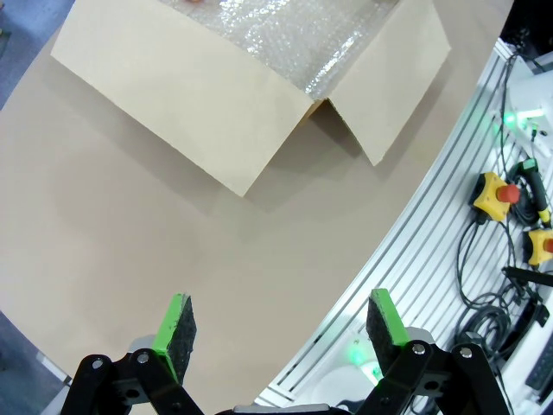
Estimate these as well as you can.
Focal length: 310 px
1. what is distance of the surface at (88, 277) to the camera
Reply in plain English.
Seen from the camera, the surface at (88, 277) lies at a depth of 14.6 inches.
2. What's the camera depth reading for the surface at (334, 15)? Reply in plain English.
In this image, the depth of the surface at (334, 15) is roughly 15.2 inches.
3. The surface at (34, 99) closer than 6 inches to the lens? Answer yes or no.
no
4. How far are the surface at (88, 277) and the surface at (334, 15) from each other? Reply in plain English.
The actual distance between the surface at (88, 277) and the surface at (334, 15) is close to 19.8 inches.
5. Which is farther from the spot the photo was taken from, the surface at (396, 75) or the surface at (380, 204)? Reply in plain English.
Comparing the surface at (396, 75) with the surface at (380, 204), the object at greater depth is the surface at (380, 204).
